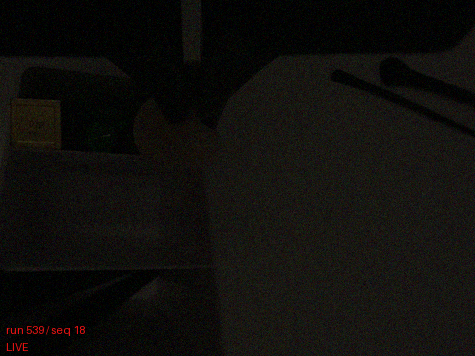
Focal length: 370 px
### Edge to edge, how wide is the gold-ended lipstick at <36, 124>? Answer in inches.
0.9 inches

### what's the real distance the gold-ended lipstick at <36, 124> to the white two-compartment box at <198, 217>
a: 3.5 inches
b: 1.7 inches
a

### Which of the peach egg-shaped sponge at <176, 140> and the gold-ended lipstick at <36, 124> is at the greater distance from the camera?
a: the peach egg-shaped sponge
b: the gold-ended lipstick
b

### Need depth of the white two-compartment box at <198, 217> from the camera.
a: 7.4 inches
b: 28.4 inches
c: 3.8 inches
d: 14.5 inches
a

